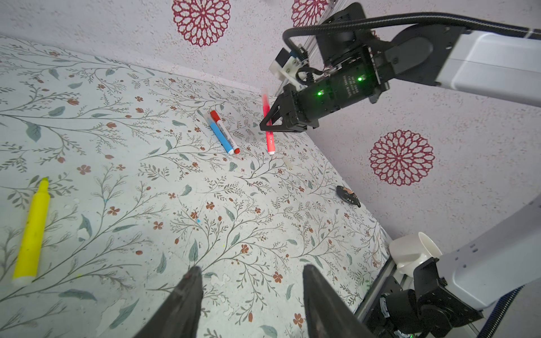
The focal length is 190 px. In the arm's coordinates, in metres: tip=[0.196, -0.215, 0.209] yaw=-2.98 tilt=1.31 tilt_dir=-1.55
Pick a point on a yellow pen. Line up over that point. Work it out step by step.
Yellow pen: at (32, 248)
Going straight down, the gripper lands at: (165, 335)
Offset right in the picture: about -0.159 m
Offset up in the picture: about 0.057 m
Picture right, in the arm's axes = (cos(yaw), sin(yaw)) = (cos(-2.98), sin(-2.98)) = (-0.987, -0.161)
Picture up, in the arm's axes = (-sin(yaw), cos(yaw)) = (0.161, -0.987)
Move = offset right * picture right + offset up * picture up = -0.159 * (-0.987, -0.161) + 0.057 * (0.161, -0.987) = (0.166, -0.031) m
Goal = tip + move = (0.196, -0.215) + (0.166, -0.031) = (0.362, -0.246) m
Length of the move = sqrt(0.166^2 + (-0.031)^2) = 0.169 m
Already lined up (within 0.02 m)? 0.169 >= 0.02, so no
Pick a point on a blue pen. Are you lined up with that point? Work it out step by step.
Blue pen: at (215, 128)
Going straight down, the gripper lands at: (165, 335)
Offset right in the picture: about -0.004 m
Offset up in the picture: about 0.387 m
Picture right, in the arm's axes = (cos(yaw), sin(yaw)) = (cos(-2.98), sin(-2.98)) = (-0.987, -0.161)
Picture up, in the arm's axes = (-sin(yaw), cos(yaw)) = (0.161, -0.987)
Move = offset right * picture right + offset up * picture up = -0.004 * (-0.987, -0.161) + 0.387 * (0.161, -0.987) = (0.066, -0.381) m
Goal = tip + move = (0.196, -0.215) + (0.066, -0.381) = (0.262, -0.596) m
Length of the move = sqrt(0.066^2 + (-0.381)^2) = 0.387 m
Lined up (within 0.02 m)? 0.387 >= 0.02, so no
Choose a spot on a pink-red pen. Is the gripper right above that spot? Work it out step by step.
Pink-red pen: at (271, 149)
Going straight down, the gripper lands at: (165, 335)
Offset right in the picture: about 0.108 m
Offset up in the picture: about 0.286 m
Picture right, in the arm's axes = (cos(yaw), sin(yaw)) = (cos(-2.98), sin(-2.98)) = (-0.987, -0.161)
Picture up, in the arm's axes = (-sin(yaw), cos(yaw)) = (0.161, -0.987)
Move = offset right * picture right + offset up * picture up = 0.108 * (-0.987, -0.161) + 0.286 * (0.161, -0.987) = (-0.061, -0.300) m
Goal = tip + move = (0.196, -0.215) + (-0.061, -0.300) = (0.135, -0.515) m
Length of the move = sqrt((-0.061)^2 + (-0.300)^2) = 0.306 m
Lined up (within 0.02 m)? 0.306 >= 0.02, so no
